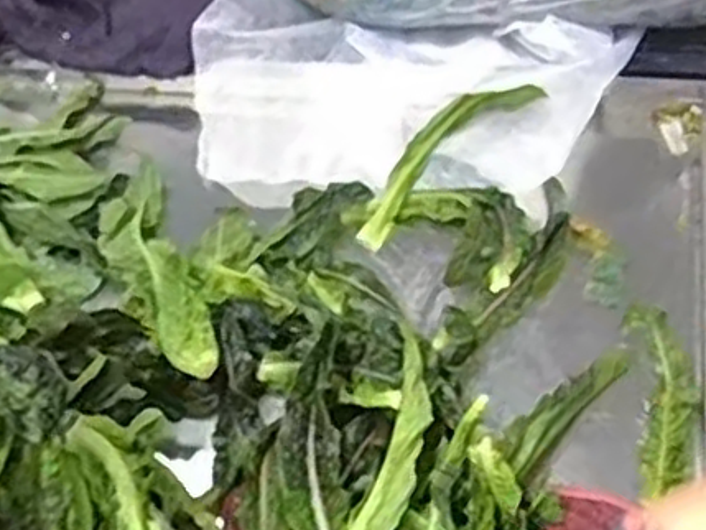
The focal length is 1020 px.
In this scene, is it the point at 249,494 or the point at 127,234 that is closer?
the point at 249,494

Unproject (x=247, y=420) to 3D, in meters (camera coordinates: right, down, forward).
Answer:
(-0.059, 0.089, 0.574)

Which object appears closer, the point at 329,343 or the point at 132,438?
the point at 132,438

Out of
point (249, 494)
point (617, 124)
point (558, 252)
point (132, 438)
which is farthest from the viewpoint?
point (617, 124)

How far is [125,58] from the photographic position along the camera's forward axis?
72.4cm

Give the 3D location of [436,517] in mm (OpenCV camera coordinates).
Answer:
(43, 130, 515)

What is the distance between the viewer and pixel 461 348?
0.58 m

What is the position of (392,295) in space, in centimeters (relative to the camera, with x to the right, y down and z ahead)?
(2.5, 1.9, 62.2)

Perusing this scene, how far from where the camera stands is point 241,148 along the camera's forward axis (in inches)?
27.46

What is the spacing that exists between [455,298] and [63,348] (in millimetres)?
233

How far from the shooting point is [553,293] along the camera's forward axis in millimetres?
613

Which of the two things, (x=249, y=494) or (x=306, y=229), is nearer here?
(x=249, y=494)

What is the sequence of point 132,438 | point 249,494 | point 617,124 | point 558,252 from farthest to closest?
point 617,124 → point 558,252 → point 249,494 → point 132,438

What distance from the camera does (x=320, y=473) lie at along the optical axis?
1.755 ft

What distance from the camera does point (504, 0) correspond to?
0.67 metres

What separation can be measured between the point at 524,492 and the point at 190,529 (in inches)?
7.11

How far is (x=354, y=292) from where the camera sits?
2.053 ft

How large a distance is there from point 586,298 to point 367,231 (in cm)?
14.5

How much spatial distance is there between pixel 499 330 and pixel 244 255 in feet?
0.55

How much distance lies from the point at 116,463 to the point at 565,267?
12.56 inches

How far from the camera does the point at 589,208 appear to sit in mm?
637

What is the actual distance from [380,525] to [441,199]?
0.22m

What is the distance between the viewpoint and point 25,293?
24.89 inches
